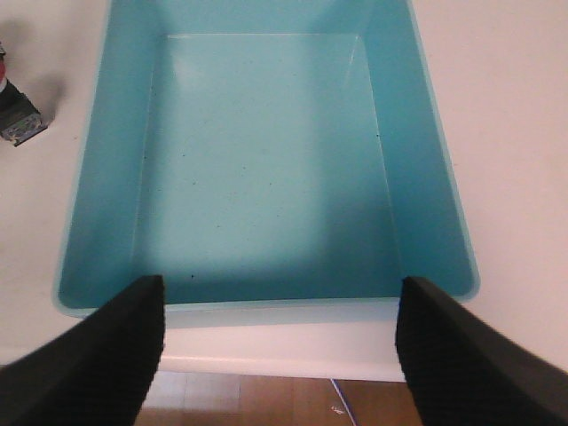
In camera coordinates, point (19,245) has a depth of 35.8 centimetres.
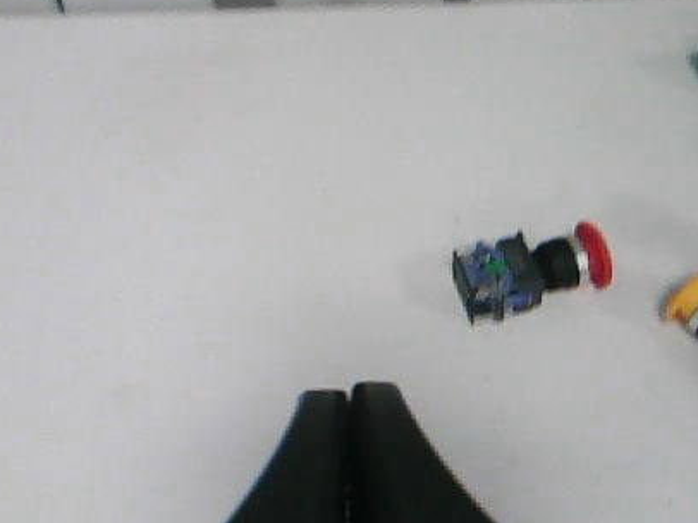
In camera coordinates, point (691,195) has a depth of 46.7 centimetres.
